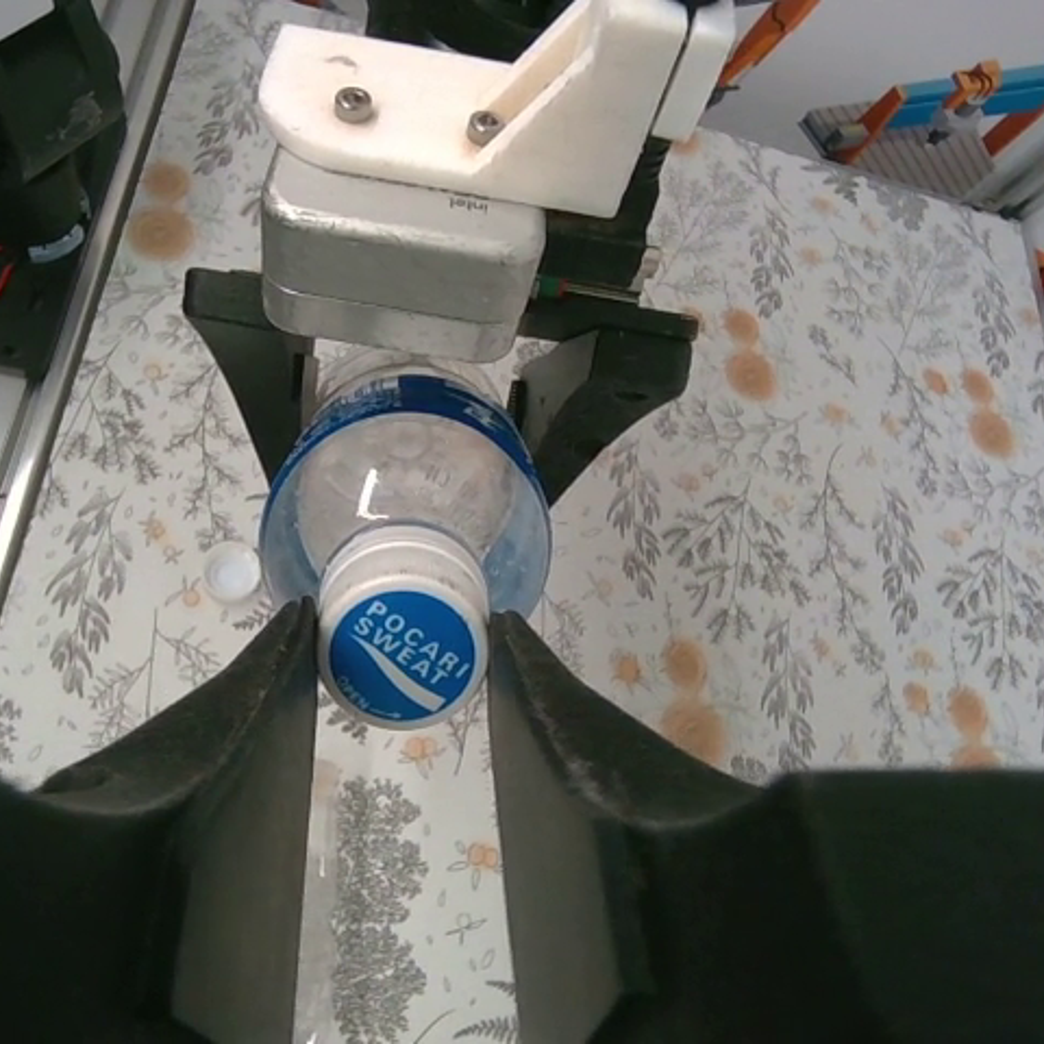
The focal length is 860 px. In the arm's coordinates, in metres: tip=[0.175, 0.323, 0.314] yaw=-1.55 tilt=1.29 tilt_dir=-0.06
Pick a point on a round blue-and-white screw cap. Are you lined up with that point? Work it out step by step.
Round blue-and-white screw cap: at (401, 653)
Where the gripper would land, going straight down: (405, 628)
Gap right in the picture ≈ -0.003 m
Gap up in the picture ≈ -0.007 m
Picture right, in the arm's axes = (cos(yaw), sin(yaw)) = (cos(-1.55), sin(-1.55)) = (0.021, -1.000)
Picture up, in the arm's axes = (-sin(yaw), cos(yaw)) = (1.000, 0.021)
Move = gap right · picture right + gap up · picture up = -0.003 · (0.021, -1.000) + (-0.007) · (1.000, 0.021) = (-0.007, 0.003) m
Target = tip + move = (0.175, 0.323) + (-0.007, 0.003) = (0.168, 0.326) m
Length of the move = √((-0.007)² + 0.003²) = 0.008 m
Lined up (within 0.02 m)? 0.008 < 0.02, so yes
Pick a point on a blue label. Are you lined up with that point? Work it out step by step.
Blue label: at (425, 394)
Where the gripper would land, going straight down: (405, 628)
Gap right in the picture ≈ 0.006 m
Gap up in the picture ≈ 0.054 m
Picture right, in the arm's axes = (cos(yaw), sin(yaw)) = (cos(-1.55), sin(-1.55)) = (0.021, -1.000)
Picture up, in the arm's axes = (-sin(yaw), cos(yaw)) = (1.000, 0.021)
Move = gap right · picture right + gap up · picture up = 0.006 · (0.021, -1.000) + 0.054 · (1.000, 0.021) = (0.054, -0.005) m
Target = tip + move = (0.175, 0.323) + (0.054, -0.005) = (0.229, 0.318) m
Length of the move = √(0.054² + (-0.005)²) = 0.054 m
Lined up (within 0.02 m)? 0.054 ≥ 0.02, so no
